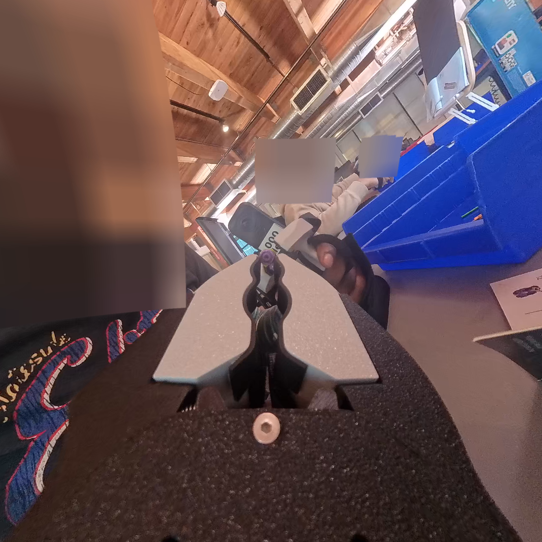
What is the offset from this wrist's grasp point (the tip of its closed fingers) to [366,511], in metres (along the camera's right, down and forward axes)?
(0.018, 0.050, -0.105)

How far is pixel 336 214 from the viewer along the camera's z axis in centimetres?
89.8

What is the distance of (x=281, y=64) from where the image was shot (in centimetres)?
394.2

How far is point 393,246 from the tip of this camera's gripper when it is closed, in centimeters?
20.7

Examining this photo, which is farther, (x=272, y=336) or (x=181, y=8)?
(x=181, y=8)

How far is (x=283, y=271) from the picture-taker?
111 mm

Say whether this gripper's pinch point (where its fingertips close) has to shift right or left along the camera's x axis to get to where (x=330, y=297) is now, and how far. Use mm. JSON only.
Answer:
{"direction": "right", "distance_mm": 27}

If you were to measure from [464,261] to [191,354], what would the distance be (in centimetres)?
26.9

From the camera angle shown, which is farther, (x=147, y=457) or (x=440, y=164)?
(x=440, y=164)

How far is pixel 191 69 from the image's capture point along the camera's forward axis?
8.527 ft

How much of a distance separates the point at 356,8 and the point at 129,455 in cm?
586.0

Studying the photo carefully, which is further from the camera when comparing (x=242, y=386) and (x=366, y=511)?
(x=242, y=386)

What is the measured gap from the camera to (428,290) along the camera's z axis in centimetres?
24.5

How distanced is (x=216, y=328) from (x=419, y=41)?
1.554 metres

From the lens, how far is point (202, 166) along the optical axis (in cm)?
489.2

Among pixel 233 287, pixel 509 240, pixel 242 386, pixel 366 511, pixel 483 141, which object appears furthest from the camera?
pixel 483 141

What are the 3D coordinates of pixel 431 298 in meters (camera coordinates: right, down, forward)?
(0.162, 0.027, 0.229)

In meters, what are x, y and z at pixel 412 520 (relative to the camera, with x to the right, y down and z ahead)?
(0.024, 0.042, 0.039)

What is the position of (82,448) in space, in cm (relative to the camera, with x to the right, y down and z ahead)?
(-4.1, 3.9, 5.0)

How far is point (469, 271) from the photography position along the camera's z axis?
0.750ft

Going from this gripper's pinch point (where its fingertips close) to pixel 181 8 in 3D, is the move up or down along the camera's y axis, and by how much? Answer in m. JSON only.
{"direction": "up", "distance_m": 2.718}

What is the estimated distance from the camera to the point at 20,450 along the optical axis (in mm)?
170

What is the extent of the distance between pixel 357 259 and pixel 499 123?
36.0 cm

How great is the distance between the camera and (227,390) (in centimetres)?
7.1

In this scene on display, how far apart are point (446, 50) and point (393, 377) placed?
4.425 feet

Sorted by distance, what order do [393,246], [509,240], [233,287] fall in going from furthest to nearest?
[393,246] → [509,240] → [233,287]
